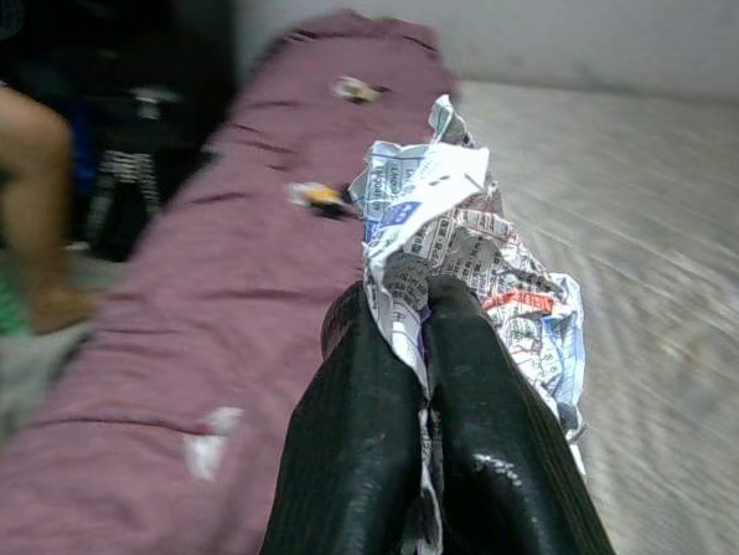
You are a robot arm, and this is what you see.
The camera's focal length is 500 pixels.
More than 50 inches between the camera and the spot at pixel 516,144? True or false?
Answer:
false
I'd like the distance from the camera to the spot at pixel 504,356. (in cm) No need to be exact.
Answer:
7 centimetres
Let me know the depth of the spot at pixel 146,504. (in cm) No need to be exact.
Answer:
40 centimetres
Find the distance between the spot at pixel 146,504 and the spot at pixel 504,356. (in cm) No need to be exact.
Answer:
42 centimetres
